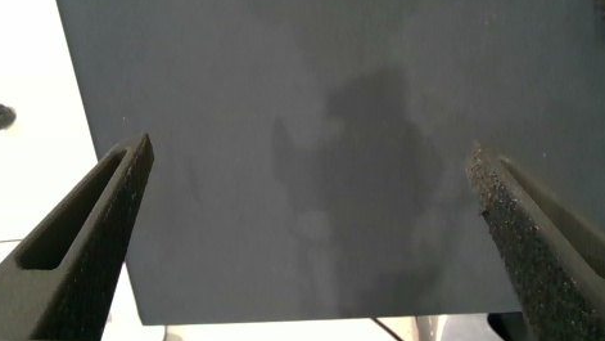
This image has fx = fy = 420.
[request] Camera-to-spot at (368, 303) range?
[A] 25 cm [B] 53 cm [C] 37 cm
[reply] C
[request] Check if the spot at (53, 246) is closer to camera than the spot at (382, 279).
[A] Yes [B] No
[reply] A
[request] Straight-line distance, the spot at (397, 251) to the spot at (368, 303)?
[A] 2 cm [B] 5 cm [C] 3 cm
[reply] B
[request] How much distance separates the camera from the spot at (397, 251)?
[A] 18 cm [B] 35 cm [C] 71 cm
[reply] B
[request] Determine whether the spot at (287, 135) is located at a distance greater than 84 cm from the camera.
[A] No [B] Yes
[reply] A
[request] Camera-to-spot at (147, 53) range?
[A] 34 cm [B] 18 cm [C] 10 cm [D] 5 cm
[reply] A
